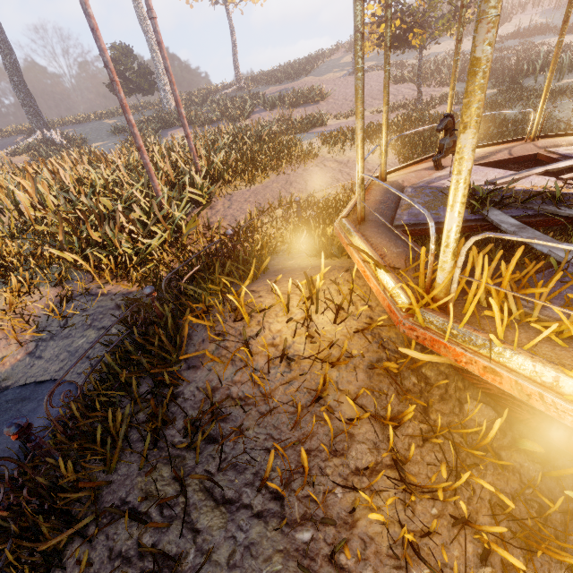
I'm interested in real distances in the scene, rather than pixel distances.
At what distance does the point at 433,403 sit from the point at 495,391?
0.47 metres

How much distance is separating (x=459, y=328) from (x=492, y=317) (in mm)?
358

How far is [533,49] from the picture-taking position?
67.6 ft

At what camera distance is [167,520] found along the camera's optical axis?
6.62 ft

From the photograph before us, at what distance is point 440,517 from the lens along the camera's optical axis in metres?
1.90

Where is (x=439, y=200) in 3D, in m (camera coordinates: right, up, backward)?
(2.26, 1.28, -4.25)

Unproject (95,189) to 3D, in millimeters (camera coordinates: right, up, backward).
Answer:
(-5158, 2621, -7730)

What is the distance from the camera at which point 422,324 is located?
2.04 metres

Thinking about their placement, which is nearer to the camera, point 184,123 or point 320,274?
point 320,274

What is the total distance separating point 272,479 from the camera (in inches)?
79.9

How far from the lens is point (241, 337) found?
3.04 metres

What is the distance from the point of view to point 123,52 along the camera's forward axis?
89.2 feet

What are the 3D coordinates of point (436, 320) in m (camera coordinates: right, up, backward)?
(1.04, -0.23, -1.99)

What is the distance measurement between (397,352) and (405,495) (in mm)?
1108

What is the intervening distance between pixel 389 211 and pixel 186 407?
143 inches

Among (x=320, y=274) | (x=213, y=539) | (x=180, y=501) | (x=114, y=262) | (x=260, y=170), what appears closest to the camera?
(x=213, y=539)

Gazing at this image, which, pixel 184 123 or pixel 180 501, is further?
pixel 184 123

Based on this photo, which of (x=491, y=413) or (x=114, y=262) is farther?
(x=114, y=262)

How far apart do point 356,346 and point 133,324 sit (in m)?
3.89

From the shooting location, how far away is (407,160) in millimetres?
8844

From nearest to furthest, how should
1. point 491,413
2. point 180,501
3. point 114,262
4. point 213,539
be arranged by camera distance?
1. point 213,539
2. point 180,501
3. point 491,413
4. point 114,262

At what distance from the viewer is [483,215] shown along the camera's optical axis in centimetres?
360

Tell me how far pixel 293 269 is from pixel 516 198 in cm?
312
